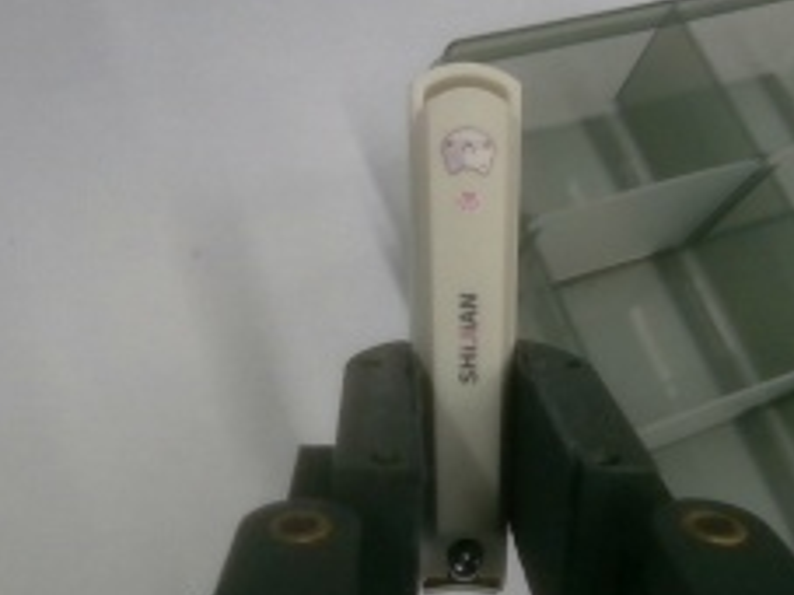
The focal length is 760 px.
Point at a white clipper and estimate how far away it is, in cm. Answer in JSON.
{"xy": [466, 96], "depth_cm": 8.3}
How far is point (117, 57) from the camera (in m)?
0.207
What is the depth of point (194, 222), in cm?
19.3
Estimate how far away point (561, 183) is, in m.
0.213
